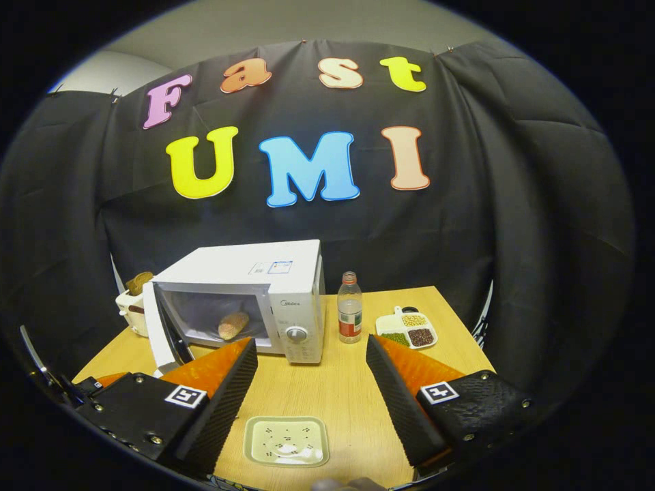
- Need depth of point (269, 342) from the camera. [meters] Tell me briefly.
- The z-distance from the camera to point (269, 342) is 0.458 meters.
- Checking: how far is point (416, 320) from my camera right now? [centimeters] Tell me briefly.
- From the lens, point (416, 320) is about 54.7 centimeters away.
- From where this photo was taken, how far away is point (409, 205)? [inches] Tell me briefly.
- The range from the camera to point (409, 205) is 30.5 inches.
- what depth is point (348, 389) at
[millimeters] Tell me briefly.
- The camera sees point (348, 389) at a depth of 363 millimeters.
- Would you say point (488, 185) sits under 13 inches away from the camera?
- No.
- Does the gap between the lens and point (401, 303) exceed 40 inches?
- No.
